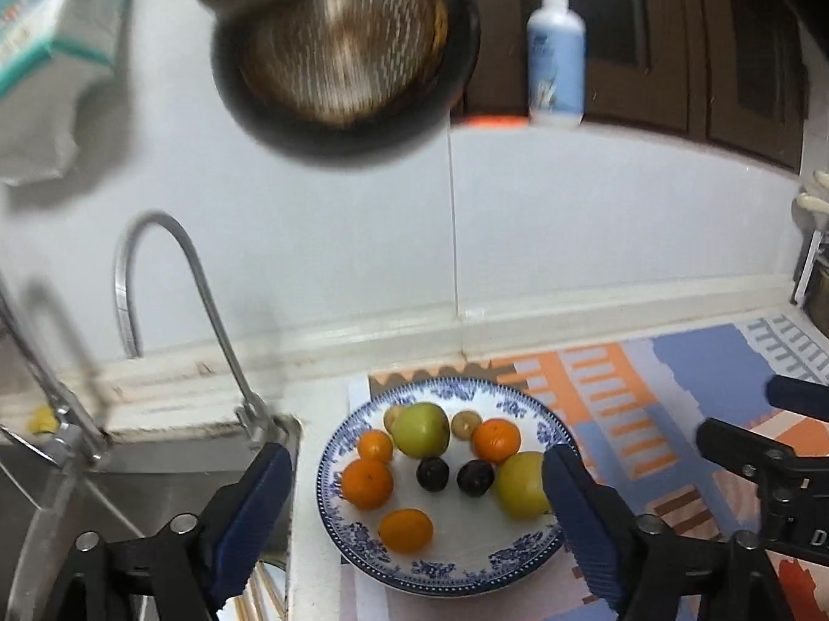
### What's the z-distance of the yellow apple @ 521,485 from the camera?
1: 5.5cm
2: 11.5cm
3: 24.1cm
4: 2.6cm
3

### Looking at the green apple @ 420,430, how wide is it?
1: 4.7cm
2: 7.2cm
3: 3.1cm
4: 10.8cm
1

### Give the depth of the faucet relative to the camera.
1: 8.9cm
2: 47.5cm
3: 15.5cm
4: 27.1cm
4

### Which has the larger distance to the camera, the green apple @ 420,430 or the small orange fruit?
1: the small orange fruit
2: the green apple
2

### Range to the dark strainer?
1: 2.7cm
2: 5.3cm
3: 21.0cm
4: 10.6cm
3

### Kindly provide the distance between the blue-and-white plate @ 535,548 and the yellow apple @ 521,485.
1: 2.6cm
2: 1.3cm
3: 4.9cm
4: 0.7cm
3

